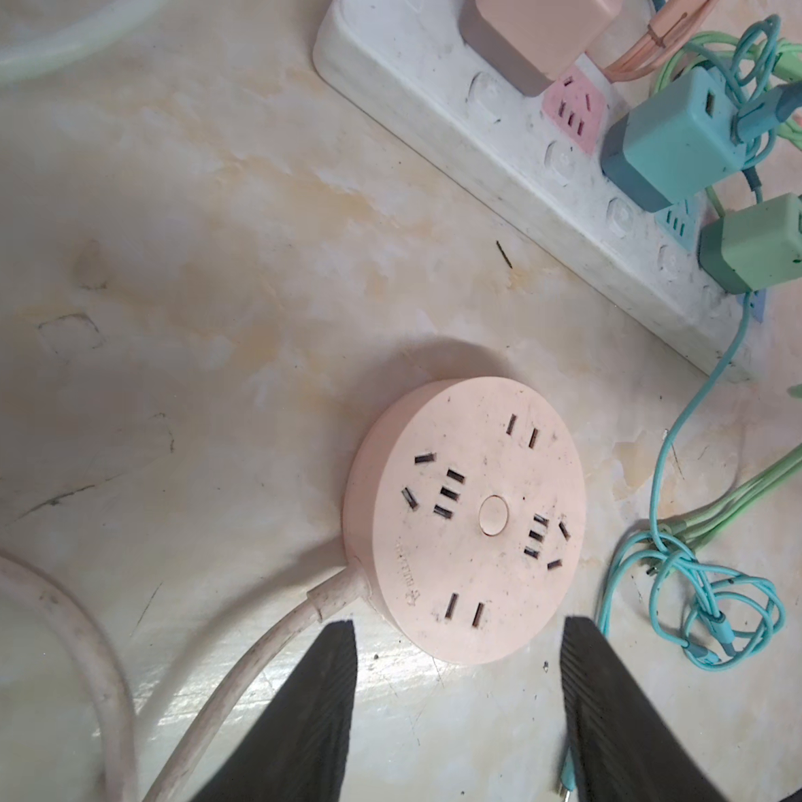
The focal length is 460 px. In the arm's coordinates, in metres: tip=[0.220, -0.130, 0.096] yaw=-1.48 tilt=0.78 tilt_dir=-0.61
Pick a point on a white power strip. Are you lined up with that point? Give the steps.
White power strip: pixel (391, 55)
Where the gripper would land, going straight down: (342, 569)
Offset right in the image ≈ 0.006 m
Offset up in the image ≈ 0.164 m
Image right, in the arm's axes = (cos(yaw), sin(yaw)) = (cos(-1.48), sin(-1.48)) = (0.091, -0.996)
Image up, in the arm's axes = (-sin(yaw), cos(yaw)) = (0.996, 0.091)
Move = offset right × image right + offset up × image up = 0.006 × (0.091, -0.996) + 0.164 × (0.996, 0.091) = (0.164, 0.009) m
New position = tip + move = (0.220, -0.130) + (0.164, 0.009) = (0.384, -0.121) m
Length of the move = √(0.164² + 0.009²) = 0.164 m
Lined up (within 0.02 m)? 0.164 ≥ 0.02, so no
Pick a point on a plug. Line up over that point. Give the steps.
Plug: pixel (673, 151)
Where the gripper would land, going straight down: (342, 569)
Offset right in the image ≈ 0.123 m
Offset up in the image ≈ 0.155 m
Image right, in the arm's axes = (cos(yaw), sin(yaw)) = (cos(-1.48), sin(-1.48)) = (0.091, -0.996)
Image up, in the arm's axes = (-sin(yaw), cos(yaw)) = (0.996, 0.091)
Move = offset right × image right + offset up × image up = 0.123 × (0.091, -0.996) + 0.155 × (0.996, 0.091) = (0.166, -0.108) m
New position = tip + move = (0.220, -0.130) + (0.166, -0.108) = (0.386, -0.238) m
Length of the move = √(0.166² + (-0.108)²) = 0.198 m
Lined up before moving (within 0.02 m)? 0.198 ≥ 0.02, so no
